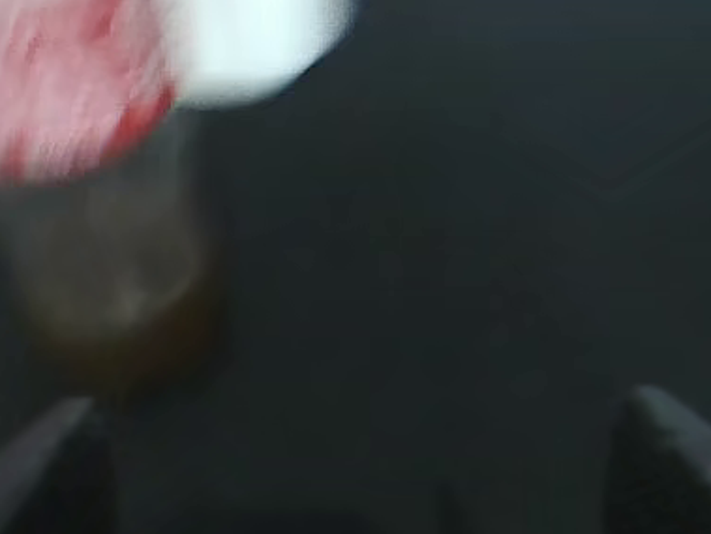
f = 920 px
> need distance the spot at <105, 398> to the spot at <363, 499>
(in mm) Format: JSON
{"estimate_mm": 79}
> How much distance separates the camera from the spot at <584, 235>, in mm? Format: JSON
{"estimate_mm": 295}
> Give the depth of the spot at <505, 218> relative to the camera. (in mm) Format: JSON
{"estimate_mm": 300}
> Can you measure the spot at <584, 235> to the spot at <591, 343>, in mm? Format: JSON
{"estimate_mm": 41}
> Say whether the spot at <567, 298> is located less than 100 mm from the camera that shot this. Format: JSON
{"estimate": false}
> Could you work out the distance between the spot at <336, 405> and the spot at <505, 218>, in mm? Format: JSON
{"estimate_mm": 87}
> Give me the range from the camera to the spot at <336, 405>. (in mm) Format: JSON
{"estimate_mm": 261}
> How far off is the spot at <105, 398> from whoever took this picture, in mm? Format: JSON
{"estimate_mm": 263}
